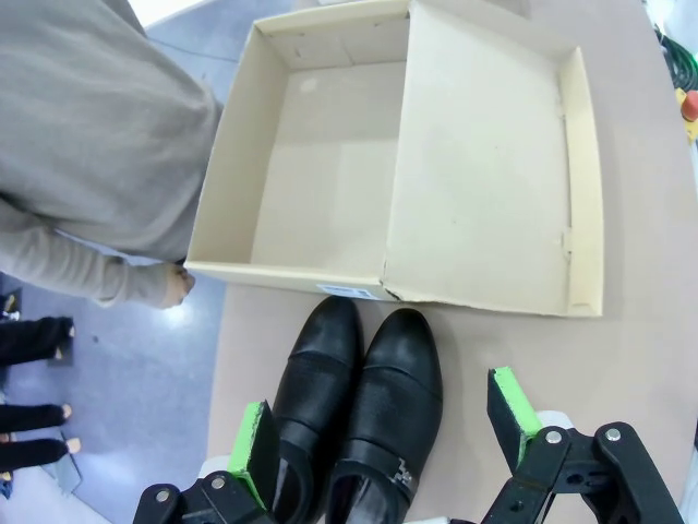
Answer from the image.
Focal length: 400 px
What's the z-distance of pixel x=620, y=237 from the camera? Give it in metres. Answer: 0.37 m
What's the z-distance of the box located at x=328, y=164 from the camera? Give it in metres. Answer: 0.50 m
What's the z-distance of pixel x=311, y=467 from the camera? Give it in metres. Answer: 0.34 m
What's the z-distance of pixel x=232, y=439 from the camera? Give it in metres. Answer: 0.47 m
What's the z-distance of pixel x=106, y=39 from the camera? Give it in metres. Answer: 0.39 m
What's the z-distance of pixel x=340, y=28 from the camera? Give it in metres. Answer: 0.44 m
